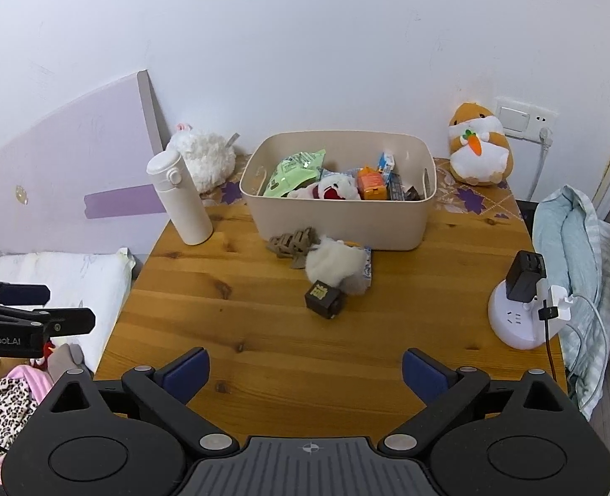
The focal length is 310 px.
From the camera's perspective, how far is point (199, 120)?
0.68 meters

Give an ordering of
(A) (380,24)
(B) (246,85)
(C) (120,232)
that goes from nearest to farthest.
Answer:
(A) (380,24), (B) (246,85), (C) (120,232)

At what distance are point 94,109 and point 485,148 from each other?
88.4cm

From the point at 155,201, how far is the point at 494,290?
2.624ft

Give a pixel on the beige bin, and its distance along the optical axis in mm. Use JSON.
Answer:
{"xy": [338, 223], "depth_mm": 439}

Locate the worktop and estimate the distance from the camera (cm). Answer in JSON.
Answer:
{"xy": [270, 361], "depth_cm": 39.2}

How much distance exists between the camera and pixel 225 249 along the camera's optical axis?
1.761 feet

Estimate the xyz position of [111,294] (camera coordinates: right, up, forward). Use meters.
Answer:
(-0.588, -0.125, 0.803)

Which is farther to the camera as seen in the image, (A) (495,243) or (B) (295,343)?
(A) (495,243)

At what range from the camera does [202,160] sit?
0.61 metres

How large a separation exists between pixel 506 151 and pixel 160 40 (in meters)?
0.76

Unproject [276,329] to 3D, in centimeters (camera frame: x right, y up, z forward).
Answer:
(-4.0, -11.4, 42.2)

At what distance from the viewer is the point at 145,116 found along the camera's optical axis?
2.017 feet

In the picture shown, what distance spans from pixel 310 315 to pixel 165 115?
24.22 inches

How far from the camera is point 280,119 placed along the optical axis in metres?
0.66

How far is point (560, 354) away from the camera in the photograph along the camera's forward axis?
320 mm

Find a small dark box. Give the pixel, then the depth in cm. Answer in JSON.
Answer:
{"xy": [324, 299], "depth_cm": 40.6}

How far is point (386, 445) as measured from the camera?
5.3 centimetres

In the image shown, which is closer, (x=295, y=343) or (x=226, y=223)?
(x=295, y=343)

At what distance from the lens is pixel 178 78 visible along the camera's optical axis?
60.0 centimetres
